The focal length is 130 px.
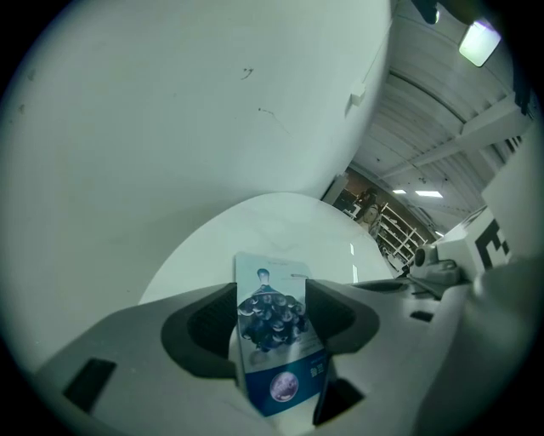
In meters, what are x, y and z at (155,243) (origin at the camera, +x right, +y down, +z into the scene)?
(-0.198, 0.041, 0.175)

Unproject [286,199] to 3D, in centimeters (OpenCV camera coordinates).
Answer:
(5.5, -6.8, 42.9)

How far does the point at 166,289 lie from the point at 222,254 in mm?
67

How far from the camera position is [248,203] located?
0.879ft

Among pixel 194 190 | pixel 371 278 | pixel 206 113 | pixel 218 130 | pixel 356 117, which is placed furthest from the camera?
pixel 356 117

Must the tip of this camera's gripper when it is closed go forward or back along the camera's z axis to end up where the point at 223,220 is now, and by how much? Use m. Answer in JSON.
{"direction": "forward", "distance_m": 0.073}

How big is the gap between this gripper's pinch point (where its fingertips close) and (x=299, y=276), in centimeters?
6.5

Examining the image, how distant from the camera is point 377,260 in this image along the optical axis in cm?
40.1

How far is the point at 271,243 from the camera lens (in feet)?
0.64

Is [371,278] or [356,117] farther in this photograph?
[356,117]

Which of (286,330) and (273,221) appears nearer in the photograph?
(286,330)

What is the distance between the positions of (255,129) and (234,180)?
108 mm

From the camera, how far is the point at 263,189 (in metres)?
0.36

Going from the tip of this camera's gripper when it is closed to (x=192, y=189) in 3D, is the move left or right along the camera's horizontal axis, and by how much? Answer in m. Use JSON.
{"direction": "left", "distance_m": 0.134}

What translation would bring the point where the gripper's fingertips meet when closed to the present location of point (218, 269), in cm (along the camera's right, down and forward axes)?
(-6.0, -0.4, 0.8)

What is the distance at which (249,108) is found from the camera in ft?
0.55

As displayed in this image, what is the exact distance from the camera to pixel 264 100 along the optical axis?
0.17 metres

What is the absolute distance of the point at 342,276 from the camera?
0.689ft

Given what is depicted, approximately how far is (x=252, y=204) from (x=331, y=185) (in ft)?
4.91

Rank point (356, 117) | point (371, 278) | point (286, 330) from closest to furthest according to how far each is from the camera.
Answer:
point (286, 330)
point (371, 278)
point (356, 117)

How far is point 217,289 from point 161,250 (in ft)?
0.68

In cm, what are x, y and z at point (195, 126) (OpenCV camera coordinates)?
(-9.6, -12.1, 13.0)

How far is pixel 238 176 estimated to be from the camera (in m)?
0.25

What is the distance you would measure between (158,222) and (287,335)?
22.9 centimetres

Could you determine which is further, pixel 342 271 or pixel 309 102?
pixel 309 102

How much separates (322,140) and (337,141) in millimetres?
254

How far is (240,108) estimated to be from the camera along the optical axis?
158 millimetres
